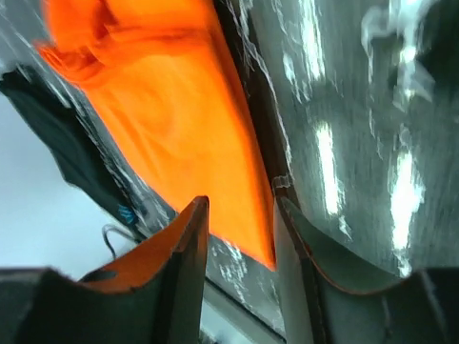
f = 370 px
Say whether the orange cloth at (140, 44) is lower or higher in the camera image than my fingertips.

higher

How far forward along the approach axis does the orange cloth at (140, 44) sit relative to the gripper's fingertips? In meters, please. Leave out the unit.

0.096

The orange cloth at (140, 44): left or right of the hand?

left

